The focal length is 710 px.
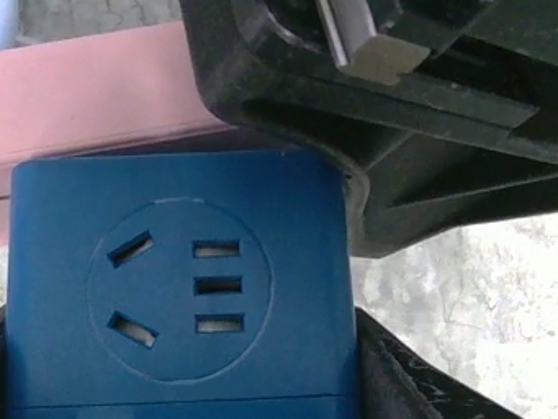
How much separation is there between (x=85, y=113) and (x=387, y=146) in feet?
0.18

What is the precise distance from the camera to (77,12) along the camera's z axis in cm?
24.3

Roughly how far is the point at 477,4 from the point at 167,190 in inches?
2.42

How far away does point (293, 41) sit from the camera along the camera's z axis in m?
0.08

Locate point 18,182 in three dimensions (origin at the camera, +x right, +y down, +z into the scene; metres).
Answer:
(-0.045, -0.005, 0.120)

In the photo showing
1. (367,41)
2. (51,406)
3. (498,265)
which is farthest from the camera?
(498,265)

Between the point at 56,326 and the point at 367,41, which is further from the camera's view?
the point at 56,326

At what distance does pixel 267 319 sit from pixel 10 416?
0.04 meters

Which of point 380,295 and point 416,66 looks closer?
point 416,66

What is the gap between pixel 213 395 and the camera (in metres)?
0.11

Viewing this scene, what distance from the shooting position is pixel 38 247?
0.381 ft

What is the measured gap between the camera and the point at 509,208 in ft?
0.53

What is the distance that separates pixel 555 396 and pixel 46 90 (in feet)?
0.71

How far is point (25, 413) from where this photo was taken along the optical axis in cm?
10.9

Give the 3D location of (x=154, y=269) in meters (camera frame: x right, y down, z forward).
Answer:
(-0.021, 0.010, 0.116)

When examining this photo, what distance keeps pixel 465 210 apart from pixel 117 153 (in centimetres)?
8.4

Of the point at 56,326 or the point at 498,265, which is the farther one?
the point at 498,265

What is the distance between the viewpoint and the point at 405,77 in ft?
0.29

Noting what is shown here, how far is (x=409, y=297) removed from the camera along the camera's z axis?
0.843 feet

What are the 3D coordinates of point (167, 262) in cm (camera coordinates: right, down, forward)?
(-1.9, 0.9, 11.7)

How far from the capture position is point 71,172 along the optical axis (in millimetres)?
120

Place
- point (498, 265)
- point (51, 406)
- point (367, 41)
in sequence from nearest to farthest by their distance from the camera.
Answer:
point (367, 41) < point (51, 406) < point (498, 265)

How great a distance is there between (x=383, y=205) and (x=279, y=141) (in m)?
0.03
